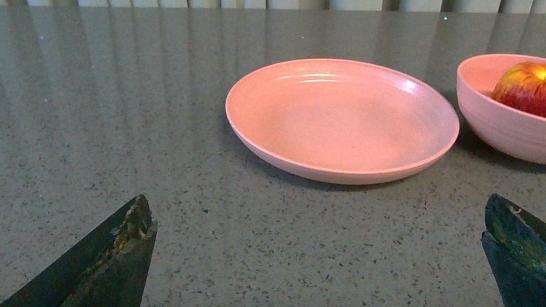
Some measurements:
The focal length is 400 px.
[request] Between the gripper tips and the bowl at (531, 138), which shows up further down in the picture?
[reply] the gripper tips
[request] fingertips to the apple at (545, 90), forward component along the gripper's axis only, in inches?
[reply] 7.7 inches
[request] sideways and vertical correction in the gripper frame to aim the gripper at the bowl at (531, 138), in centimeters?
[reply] 17.5 centimeters right, 8.6 centimeters down
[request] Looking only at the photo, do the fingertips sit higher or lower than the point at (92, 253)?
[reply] higher
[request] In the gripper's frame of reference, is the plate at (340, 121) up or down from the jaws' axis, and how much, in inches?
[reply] 4.6 inches down
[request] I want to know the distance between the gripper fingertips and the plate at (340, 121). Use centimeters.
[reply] 26.8 centimeters
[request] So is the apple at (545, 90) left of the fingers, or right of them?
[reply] right
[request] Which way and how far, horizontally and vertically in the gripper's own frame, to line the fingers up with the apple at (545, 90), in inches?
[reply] 7.8 inches right, 2.5 inches down
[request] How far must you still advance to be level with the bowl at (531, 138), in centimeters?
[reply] 16.0 centimeters
